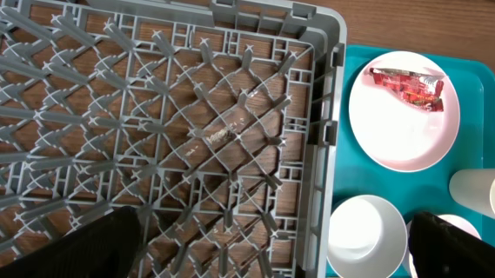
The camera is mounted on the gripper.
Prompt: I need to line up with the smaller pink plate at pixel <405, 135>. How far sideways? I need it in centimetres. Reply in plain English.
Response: Compared with the fingertips, the smaller pink plate at pixel <405, 135> sits off to the side by 20.6 cm right.

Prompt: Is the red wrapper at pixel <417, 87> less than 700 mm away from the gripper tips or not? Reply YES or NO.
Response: YES

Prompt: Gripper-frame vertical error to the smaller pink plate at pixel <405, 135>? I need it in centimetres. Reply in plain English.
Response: The gripper's vertical error to the smaller pink plate at pixel <405, 135>, expressed in its own frame, is 14.3 cm down.

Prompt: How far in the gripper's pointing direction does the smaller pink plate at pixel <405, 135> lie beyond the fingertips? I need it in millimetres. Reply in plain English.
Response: In the gripper's forward direction, the gap from the tips to the smaller pink plate at pixel <405, 135> measures 323 mm.

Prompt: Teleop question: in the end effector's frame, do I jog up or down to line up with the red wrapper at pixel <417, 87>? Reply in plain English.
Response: In the gripper frame, the vertical direction toward the red wrapper at pixel <417, 87> is down.

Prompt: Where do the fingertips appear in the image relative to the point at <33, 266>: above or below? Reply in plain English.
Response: In the image, the fingertips are above the point at <33, 266>.

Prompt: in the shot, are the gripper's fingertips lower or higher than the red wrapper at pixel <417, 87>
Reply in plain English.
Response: The gripper's fingertips are lower in the shot.

